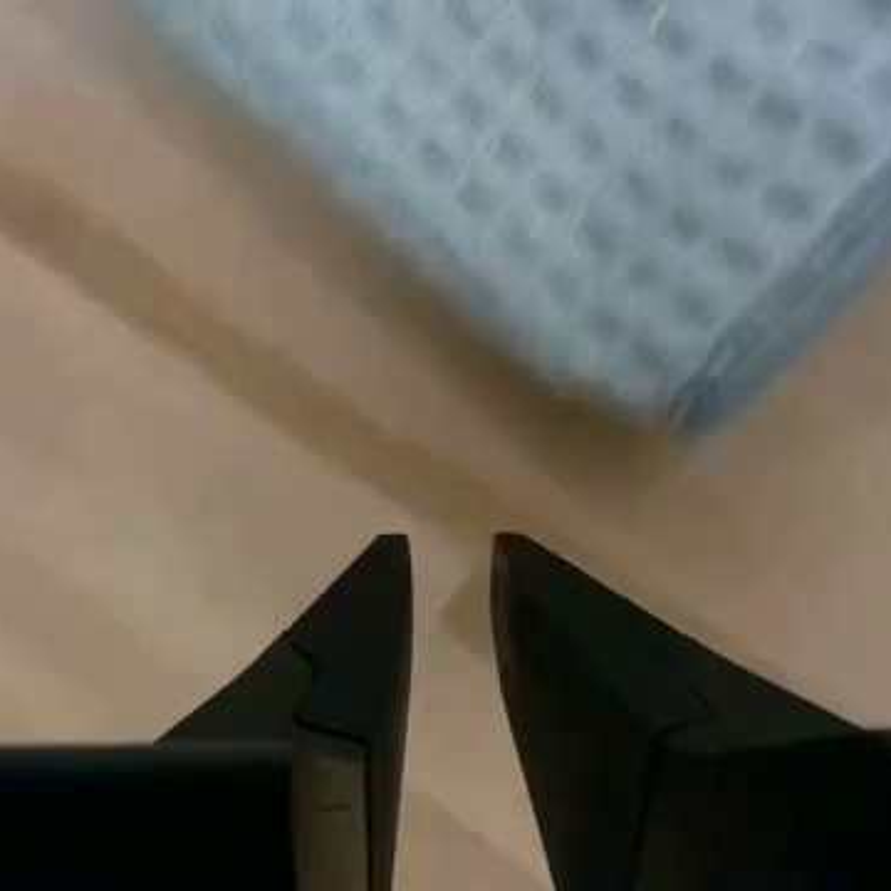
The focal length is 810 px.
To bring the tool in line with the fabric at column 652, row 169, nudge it right.
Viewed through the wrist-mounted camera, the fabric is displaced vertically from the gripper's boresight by 0.052 metres up.
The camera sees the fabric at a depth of 0.093 metres.
